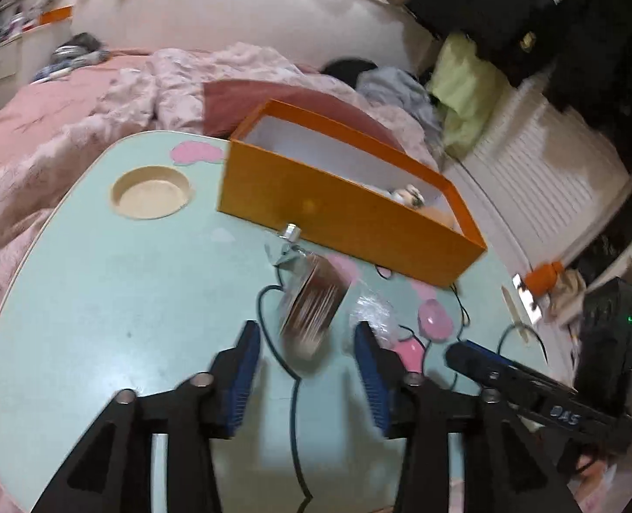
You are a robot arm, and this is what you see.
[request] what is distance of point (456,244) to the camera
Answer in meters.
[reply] 0.216
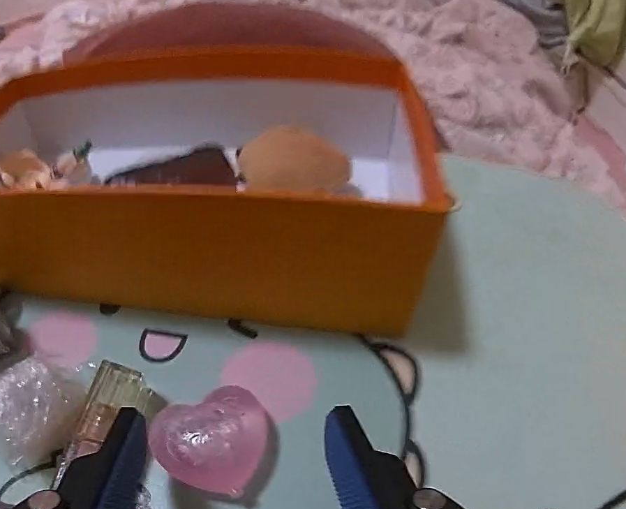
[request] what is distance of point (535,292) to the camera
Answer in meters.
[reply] 0.193
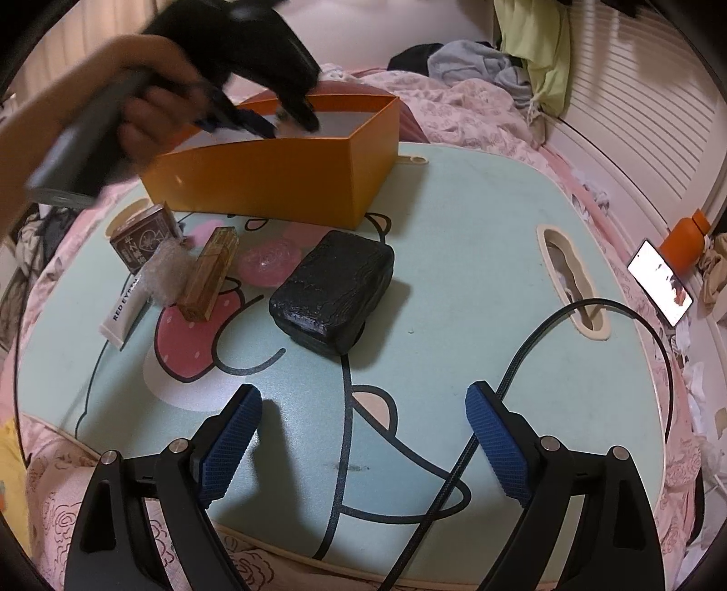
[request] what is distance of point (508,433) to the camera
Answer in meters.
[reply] 0.073
